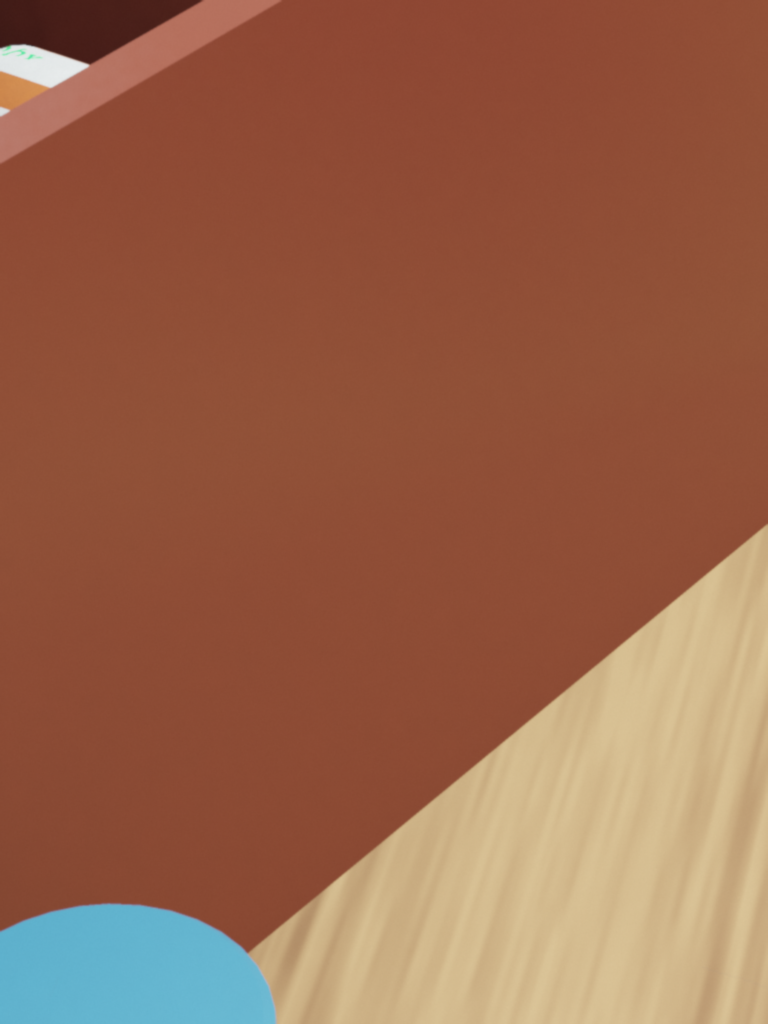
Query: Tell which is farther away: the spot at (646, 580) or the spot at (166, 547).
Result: The spot at (646, 580)
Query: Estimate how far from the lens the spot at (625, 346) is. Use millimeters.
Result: 732mm
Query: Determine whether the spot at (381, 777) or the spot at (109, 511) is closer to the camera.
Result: The spot at (109, 511)
